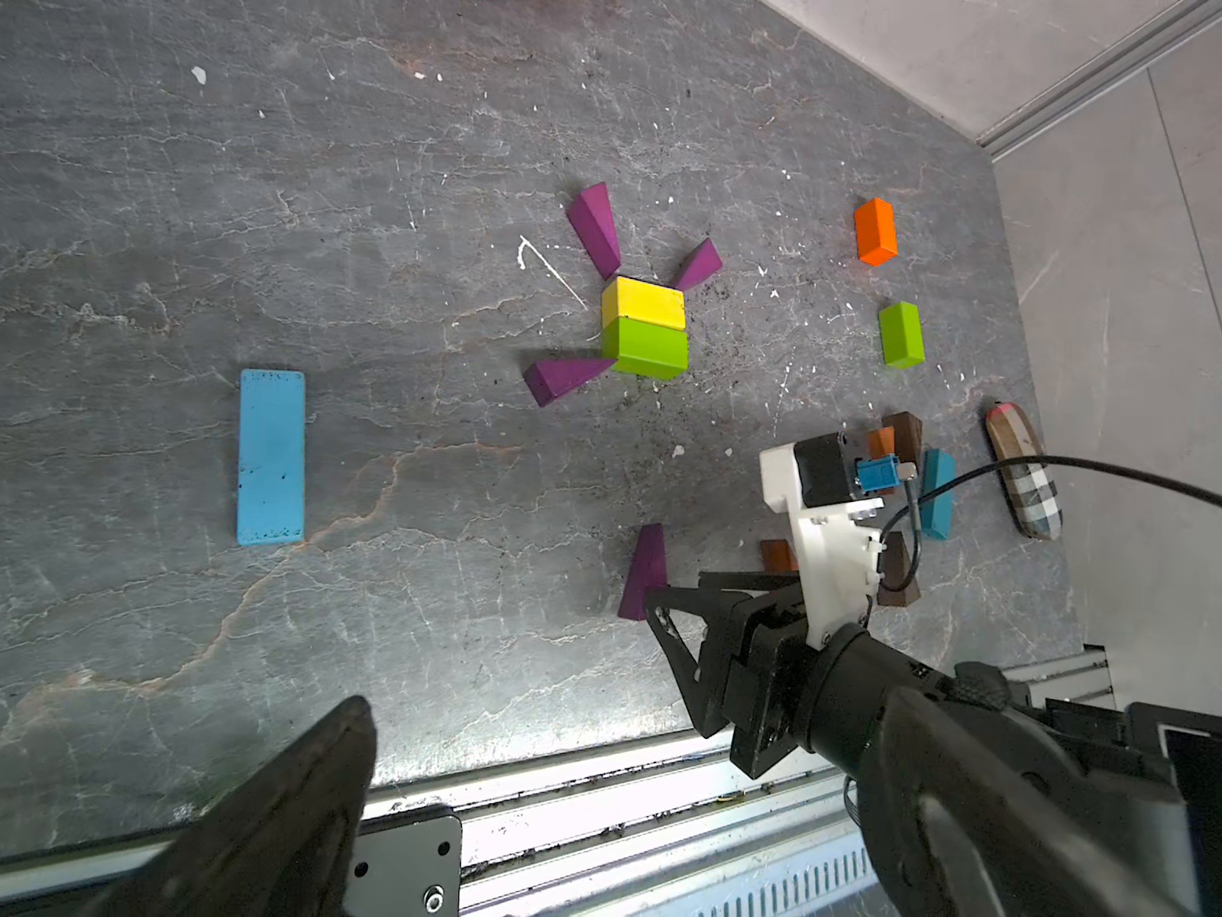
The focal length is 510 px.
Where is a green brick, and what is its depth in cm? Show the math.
Position in the image: (648, 348)
Edges: (602, 340), (688, 356)
Span in the image = √((688 − 602)² + (356 − 340)²) = 87 px
True span ≈ 6.7 cm
Distance from the camera = focal length × true span / span in the image = 510 × 6.7 / 87 = 39.3 cm
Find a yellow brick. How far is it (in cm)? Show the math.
Position in the image: (638, 300)
Edges: (601, 301), (683, 305)
Span in the image = √((683 − 601)² + (305 − 301)²) = 82 px
True span ≈ 6.4 cm
Distance from the camera = focal length × true span / span in the image = 510 × 6.4 / 82 = 39.8 cm
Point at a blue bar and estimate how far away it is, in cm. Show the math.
Position in the image: (271, 390)
Edges: (270, 543), (271, 371)
Span in the image = √((271 − 270)² + (543 − 371)²) = 172 px
True span ≈ 8.5 cm
Distance from the camera = focal length × true span / span in the image = 510 × 8.5 / 172 = 25.2 cm
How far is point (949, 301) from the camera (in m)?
0.643
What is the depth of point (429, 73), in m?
0.368
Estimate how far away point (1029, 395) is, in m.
0.695
